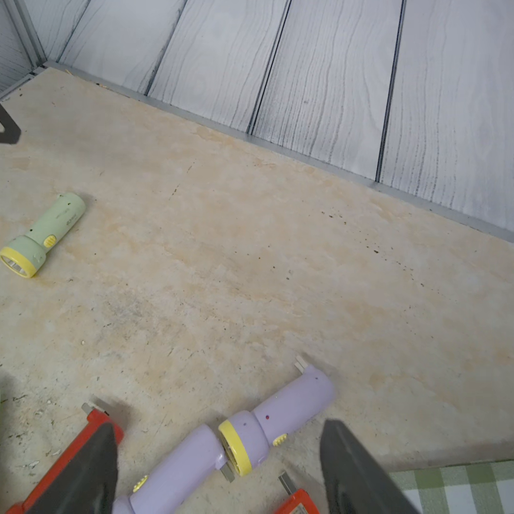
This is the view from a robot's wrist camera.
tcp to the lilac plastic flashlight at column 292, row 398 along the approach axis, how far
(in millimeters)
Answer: about 159mm
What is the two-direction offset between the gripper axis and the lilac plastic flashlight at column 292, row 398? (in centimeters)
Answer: right 6.6cm, then down 18.0cm
